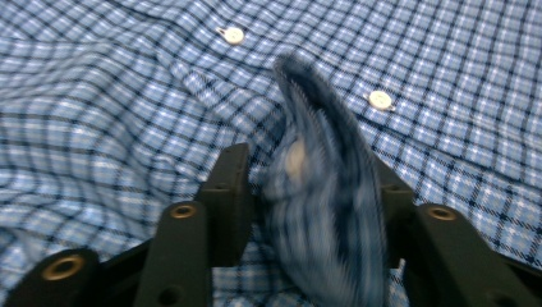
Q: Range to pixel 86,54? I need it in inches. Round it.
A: roughly 6 in
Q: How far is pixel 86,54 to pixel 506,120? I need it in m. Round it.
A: roughly 0.21 m
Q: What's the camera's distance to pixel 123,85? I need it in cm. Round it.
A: roughly 13 cm
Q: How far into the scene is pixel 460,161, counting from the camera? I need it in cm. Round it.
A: roughly 12 cm
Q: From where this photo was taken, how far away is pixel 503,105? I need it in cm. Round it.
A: roughly 13 cm
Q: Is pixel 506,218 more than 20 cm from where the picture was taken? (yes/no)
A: no
